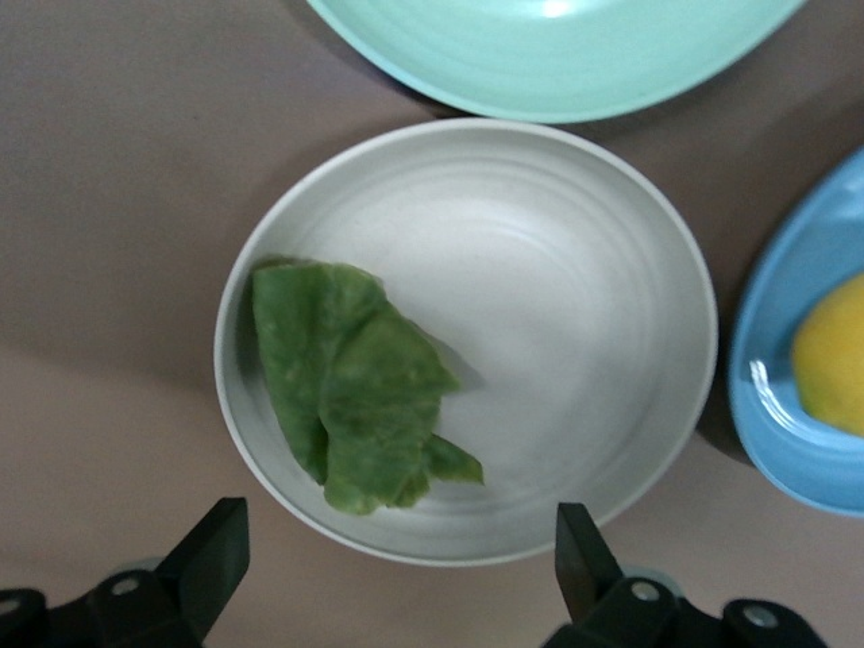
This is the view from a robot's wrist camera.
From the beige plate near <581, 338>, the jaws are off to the left as seen in the photo.
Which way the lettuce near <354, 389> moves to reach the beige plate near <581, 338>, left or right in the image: right.
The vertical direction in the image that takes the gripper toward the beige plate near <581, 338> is up.
